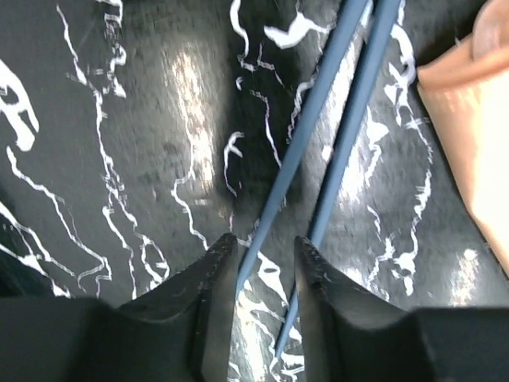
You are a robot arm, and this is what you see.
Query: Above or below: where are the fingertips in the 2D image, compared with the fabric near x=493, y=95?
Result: below
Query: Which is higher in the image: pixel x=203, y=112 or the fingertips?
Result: pixel x=203, y=112
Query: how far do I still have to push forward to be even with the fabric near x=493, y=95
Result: 1.1cm
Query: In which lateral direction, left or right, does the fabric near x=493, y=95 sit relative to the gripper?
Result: right
